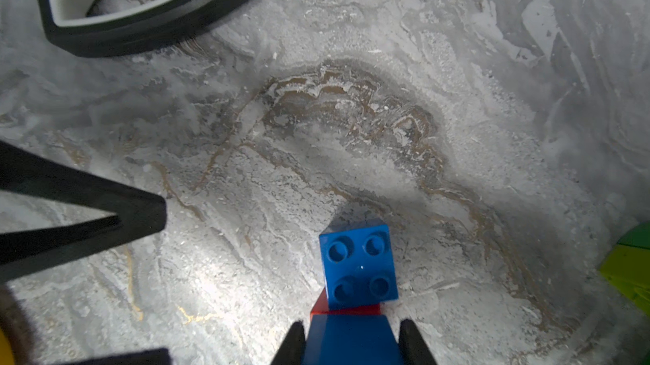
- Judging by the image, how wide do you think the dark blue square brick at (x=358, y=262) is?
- 27 millimetres
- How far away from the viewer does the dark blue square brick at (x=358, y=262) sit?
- 105 millimetres
